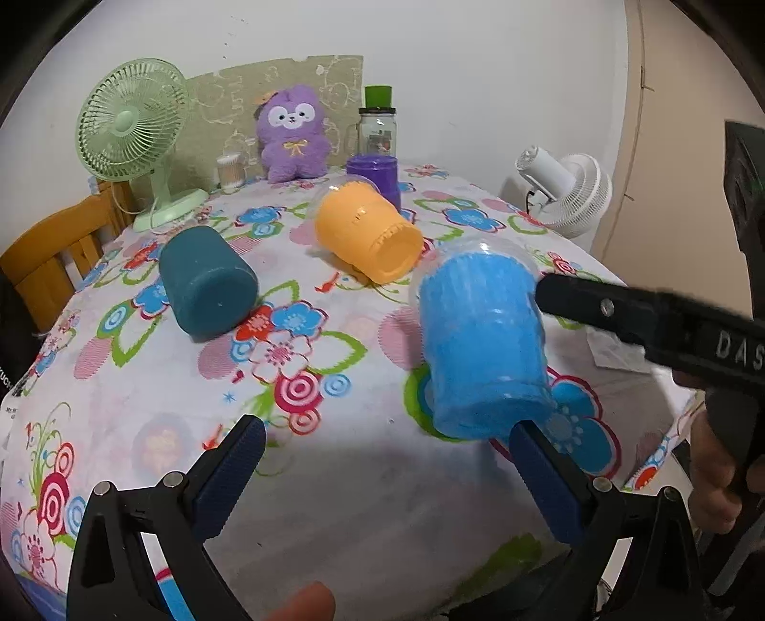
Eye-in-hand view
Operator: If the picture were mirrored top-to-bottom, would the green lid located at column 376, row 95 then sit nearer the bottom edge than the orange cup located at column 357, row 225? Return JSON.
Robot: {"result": "yes"}
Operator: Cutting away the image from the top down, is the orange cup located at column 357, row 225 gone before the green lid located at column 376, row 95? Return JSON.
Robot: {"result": "no"}
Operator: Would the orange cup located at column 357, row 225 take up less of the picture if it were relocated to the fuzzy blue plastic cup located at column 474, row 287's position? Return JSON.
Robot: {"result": "no"}
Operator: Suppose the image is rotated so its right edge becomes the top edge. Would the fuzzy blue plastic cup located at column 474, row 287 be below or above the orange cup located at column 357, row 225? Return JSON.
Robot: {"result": "above"}
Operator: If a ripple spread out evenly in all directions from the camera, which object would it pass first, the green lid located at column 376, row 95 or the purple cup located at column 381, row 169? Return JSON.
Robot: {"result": "the purple cup"}
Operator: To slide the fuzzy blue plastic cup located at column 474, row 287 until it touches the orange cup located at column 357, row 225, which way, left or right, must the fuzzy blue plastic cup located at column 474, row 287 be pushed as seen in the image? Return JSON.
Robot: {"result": "left"}
